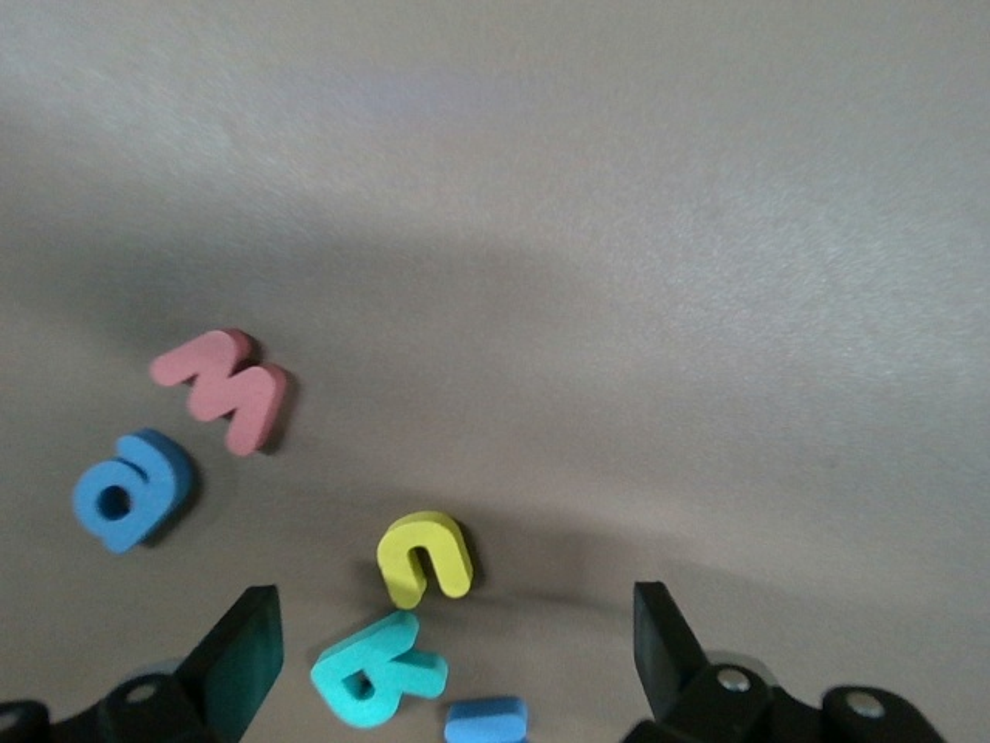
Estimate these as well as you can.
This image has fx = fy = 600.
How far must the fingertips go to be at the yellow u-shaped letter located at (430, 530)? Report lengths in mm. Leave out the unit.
19

